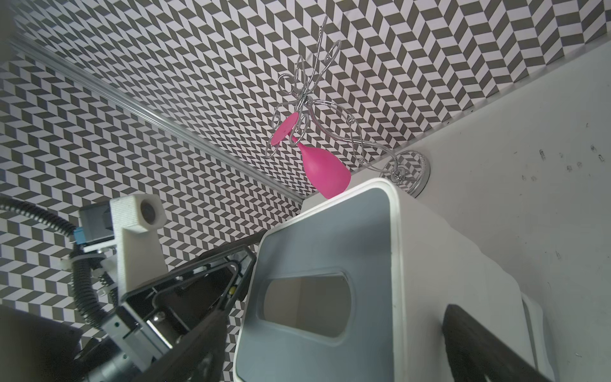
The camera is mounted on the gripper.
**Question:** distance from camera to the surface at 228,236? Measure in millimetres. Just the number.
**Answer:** 806

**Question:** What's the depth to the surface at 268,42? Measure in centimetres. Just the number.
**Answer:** 47.3

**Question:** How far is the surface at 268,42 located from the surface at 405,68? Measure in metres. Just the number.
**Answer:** 0.304

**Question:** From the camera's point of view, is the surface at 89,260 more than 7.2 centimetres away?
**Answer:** yep

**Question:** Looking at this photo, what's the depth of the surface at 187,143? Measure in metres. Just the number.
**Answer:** 0.795

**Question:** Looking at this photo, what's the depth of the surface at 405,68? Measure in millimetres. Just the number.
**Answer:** 456

